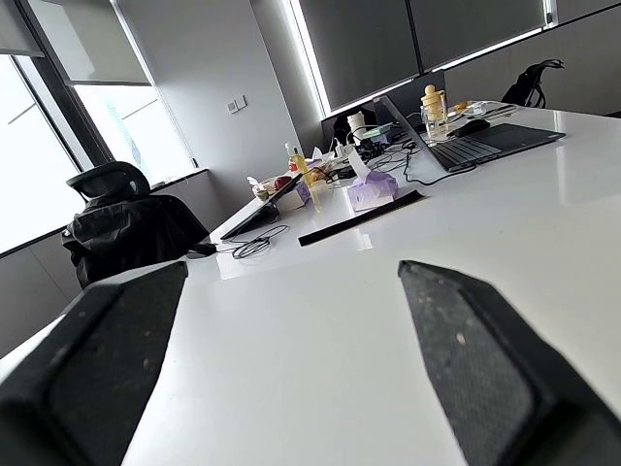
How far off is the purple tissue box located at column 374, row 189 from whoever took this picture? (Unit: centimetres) 66.2 centimetres
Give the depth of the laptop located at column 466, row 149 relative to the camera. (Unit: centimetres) 79.4 centimetres
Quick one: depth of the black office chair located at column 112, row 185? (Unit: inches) 38.1 inches
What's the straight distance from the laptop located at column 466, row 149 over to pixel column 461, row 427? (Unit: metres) 0.891 metres
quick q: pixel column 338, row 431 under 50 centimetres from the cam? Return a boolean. true
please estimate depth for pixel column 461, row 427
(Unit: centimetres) 6.7 centimetres
